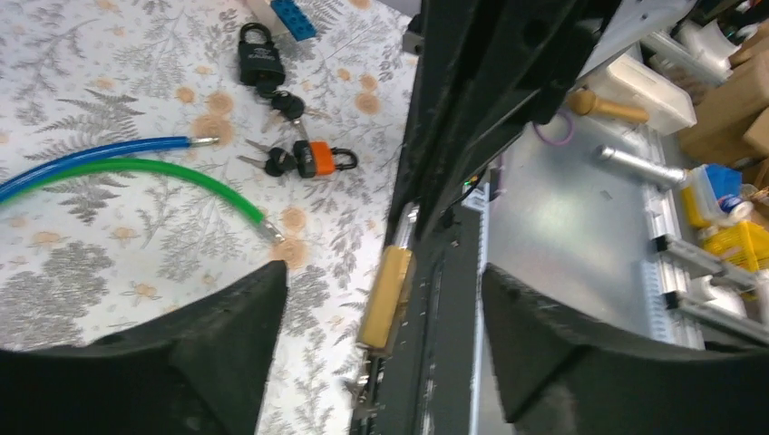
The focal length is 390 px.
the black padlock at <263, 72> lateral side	left
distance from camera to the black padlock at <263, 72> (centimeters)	49.0
